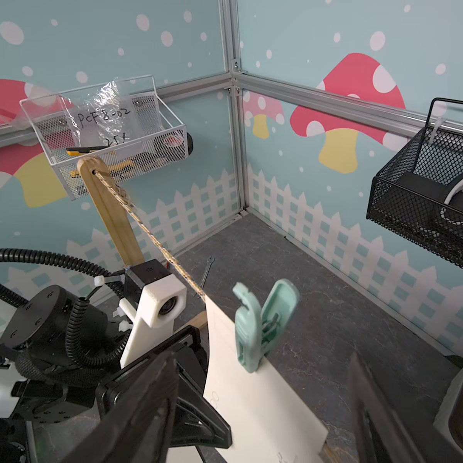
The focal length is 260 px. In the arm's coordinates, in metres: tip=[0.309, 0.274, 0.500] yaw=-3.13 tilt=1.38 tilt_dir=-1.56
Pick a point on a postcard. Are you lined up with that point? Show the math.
Postcard: at (255, 400)
Going straight down, the gripper lands at: (262, 456)
Offset right in the image: about -0.005 m
Offset up in the image: about 0.023 m
Image right, in the arm's axes = (cos(yaw), sin(yaw)) = (cos(-3.13), sin(-3.13)) = (-1.000, -0.012)
Image up, in the arm's axes = (-sin(yaw), cos(yaw)) = (0.012, -1.000)
Move = offset right * image right + offset up * image up = -0.005 * (-1.000, -0.012) + 0.023 * (0.012, -1.000) = (0.005, -0.023) m
Target = tip + move = (0.309, 0.274) + (0.005, -0.023) = (0.314, 0.251) m
Length of the move = sqrt(0.005^2 + (-0.023)^2) = 0.024 m
Lined up (within 0.02 m)? 0.024 >= 0.02, so no
